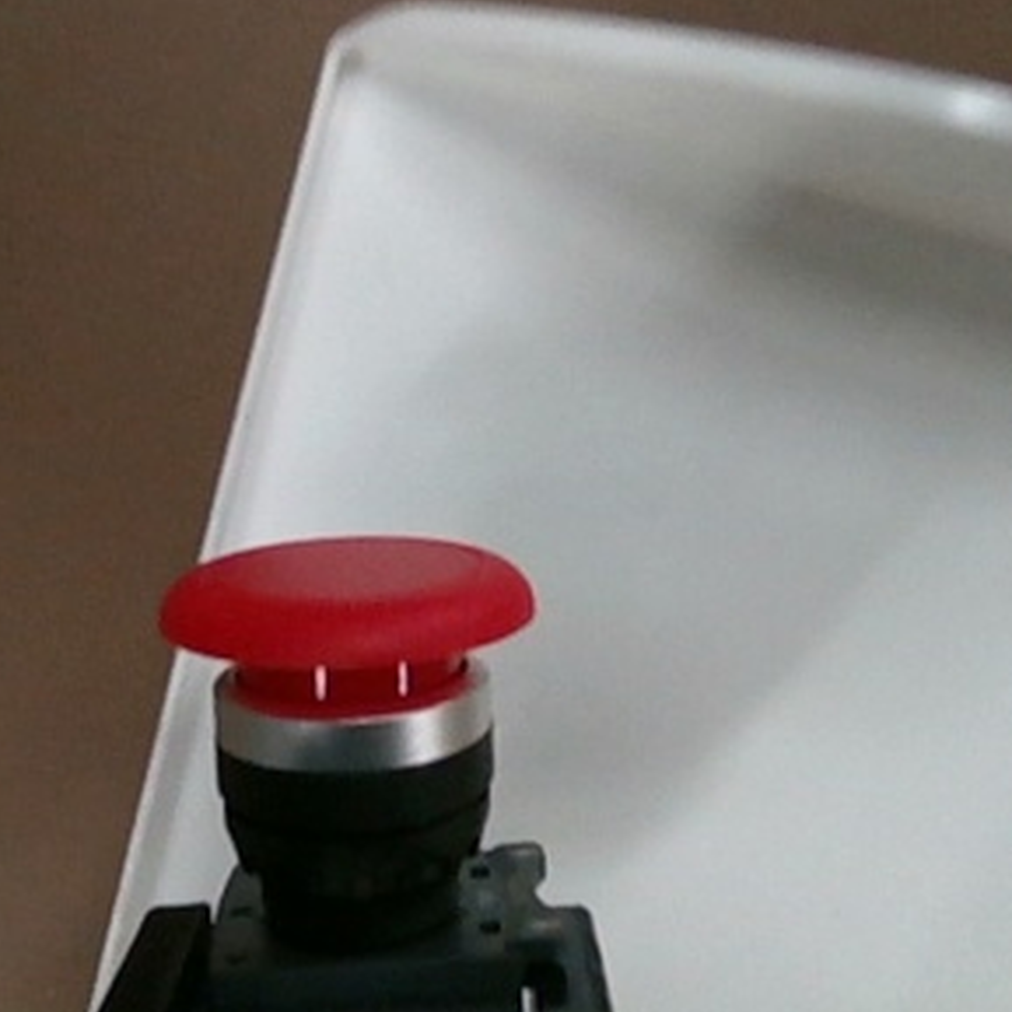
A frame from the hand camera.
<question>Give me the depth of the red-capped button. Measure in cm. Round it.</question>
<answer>13</answer>
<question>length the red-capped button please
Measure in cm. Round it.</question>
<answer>4</answer>
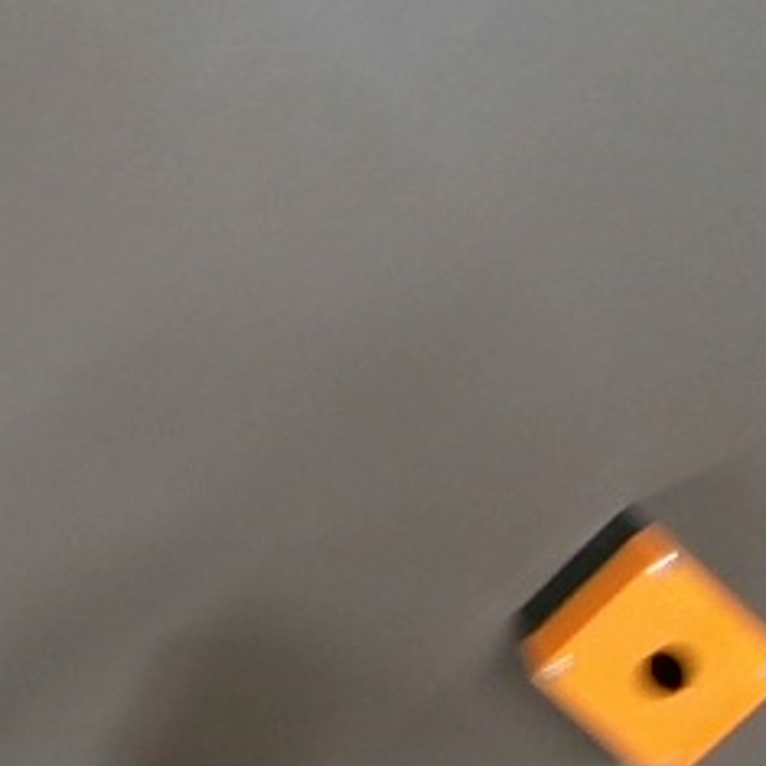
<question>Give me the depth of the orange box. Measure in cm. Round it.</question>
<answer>51</answer>
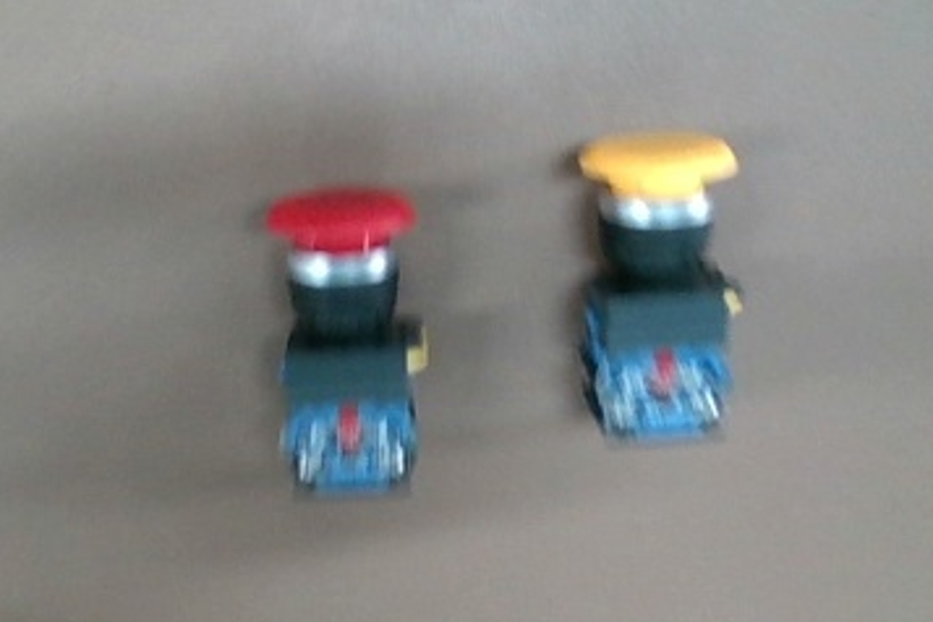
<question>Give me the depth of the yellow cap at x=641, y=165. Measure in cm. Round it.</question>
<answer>25</answer>
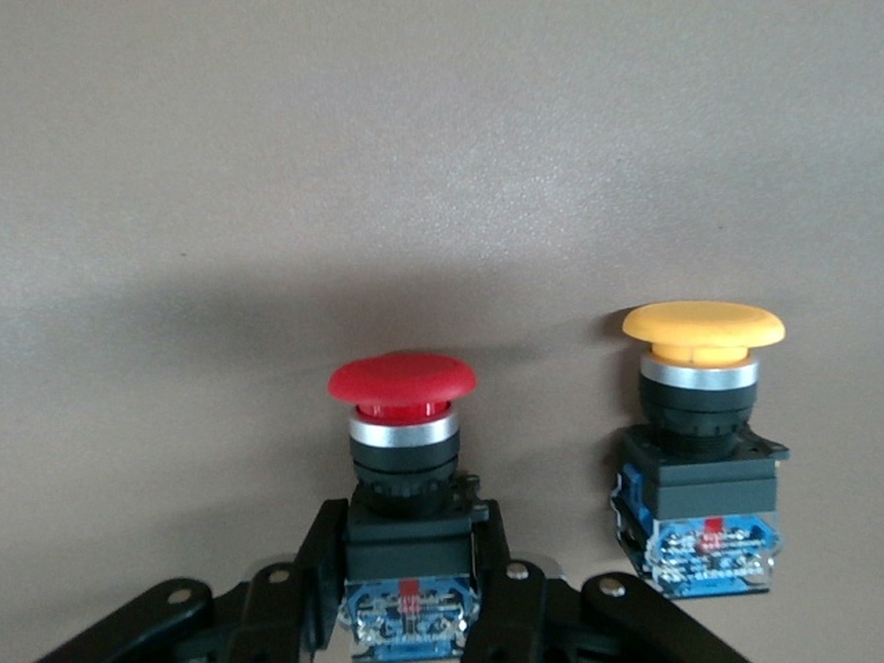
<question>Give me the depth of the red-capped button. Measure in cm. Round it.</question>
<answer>13</answer>
